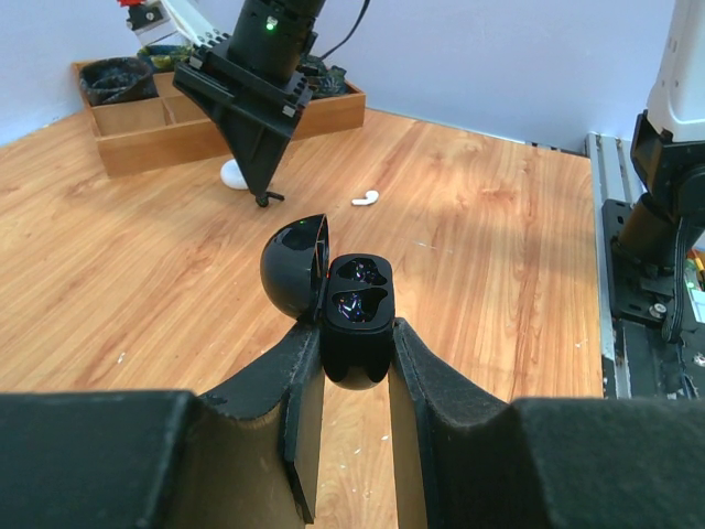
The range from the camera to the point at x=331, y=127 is 61.0 cm.
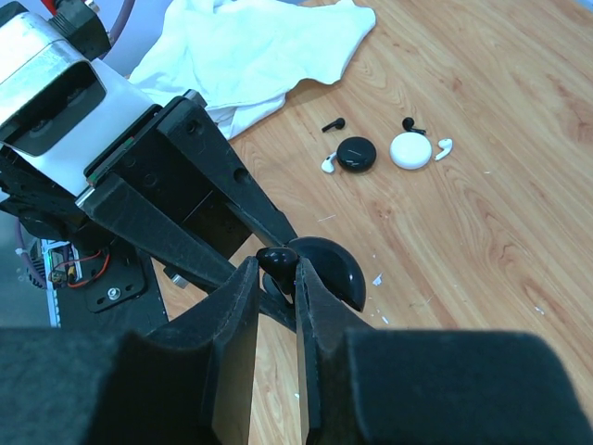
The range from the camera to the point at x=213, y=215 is 20.9 cm.
